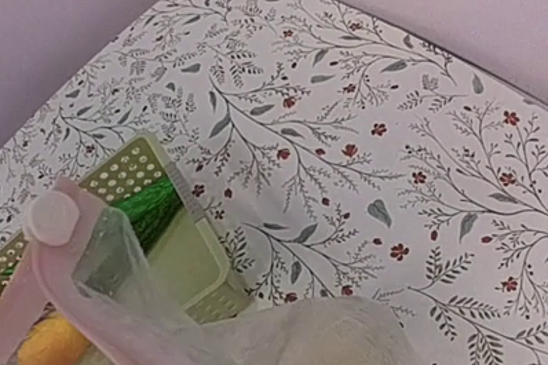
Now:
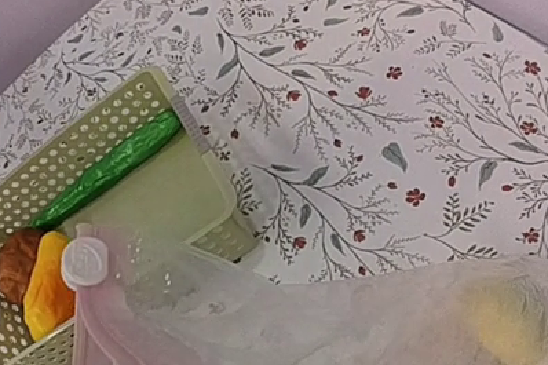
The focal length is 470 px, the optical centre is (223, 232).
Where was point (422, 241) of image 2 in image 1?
[406, 294]
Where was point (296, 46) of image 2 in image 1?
[285, 104]
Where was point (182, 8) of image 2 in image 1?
[175, 65]
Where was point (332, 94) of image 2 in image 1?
[320, 152]
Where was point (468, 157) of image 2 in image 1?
[450, 211]
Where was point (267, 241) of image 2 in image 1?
[261, 297]
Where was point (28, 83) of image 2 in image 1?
[28, 137]
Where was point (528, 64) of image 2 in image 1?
[507, 114]
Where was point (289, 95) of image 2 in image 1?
[279, 154]
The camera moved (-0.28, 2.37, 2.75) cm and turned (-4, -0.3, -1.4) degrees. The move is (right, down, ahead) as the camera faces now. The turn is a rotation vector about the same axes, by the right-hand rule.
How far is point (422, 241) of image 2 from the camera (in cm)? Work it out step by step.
In image 1: (406, 294)
Lens distortion: too large to triangulate
Depth ≈ 36.8 cm
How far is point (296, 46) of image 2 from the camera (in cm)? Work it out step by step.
In image 1: (285, 104)
Lens distortion: too large to triangulate
Depth ≈ 50.0 cm
